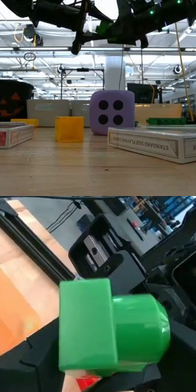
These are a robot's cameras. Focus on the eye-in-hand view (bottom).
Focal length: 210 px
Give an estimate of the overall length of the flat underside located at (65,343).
Roughly 3.0 centimetres at its longest.
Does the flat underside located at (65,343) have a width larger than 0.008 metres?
Yes
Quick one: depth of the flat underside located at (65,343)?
The flat underside located at (65,343) sits about 7.0 centimetres away.
